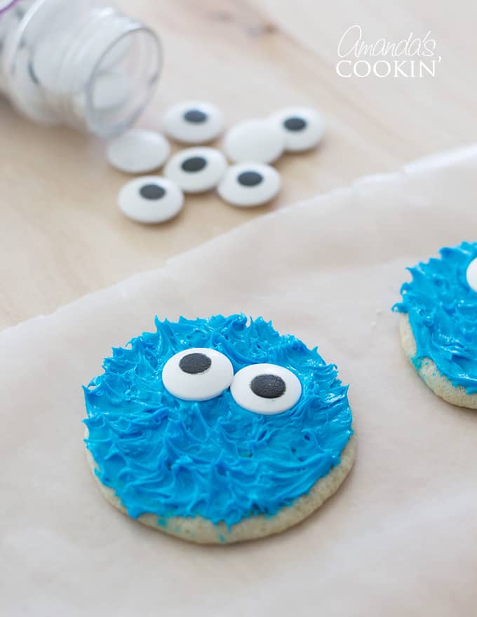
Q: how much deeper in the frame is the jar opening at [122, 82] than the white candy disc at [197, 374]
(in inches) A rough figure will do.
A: 4 inches
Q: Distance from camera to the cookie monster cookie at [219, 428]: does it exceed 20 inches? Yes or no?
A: no
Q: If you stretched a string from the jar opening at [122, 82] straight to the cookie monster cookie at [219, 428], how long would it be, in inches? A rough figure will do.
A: 6 inches
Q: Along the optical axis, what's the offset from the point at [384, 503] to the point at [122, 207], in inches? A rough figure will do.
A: 3 inches
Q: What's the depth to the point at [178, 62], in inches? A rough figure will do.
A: 19 inches
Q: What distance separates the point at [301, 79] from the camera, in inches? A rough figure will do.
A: 18 inches
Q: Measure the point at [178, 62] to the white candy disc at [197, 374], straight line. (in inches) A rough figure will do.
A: 8 inches
